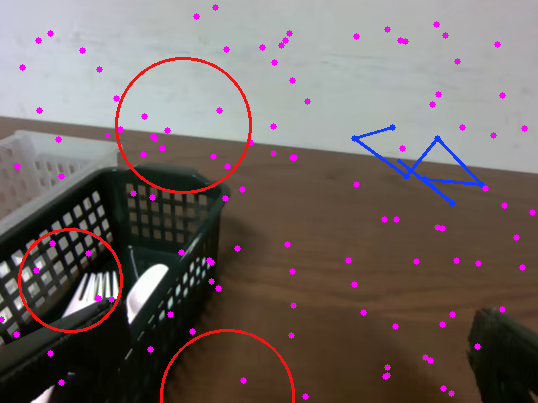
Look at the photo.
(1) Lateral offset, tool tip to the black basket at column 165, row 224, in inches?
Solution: Left by 5.0 in
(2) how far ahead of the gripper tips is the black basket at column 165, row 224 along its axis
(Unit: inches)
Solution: 9.2 in
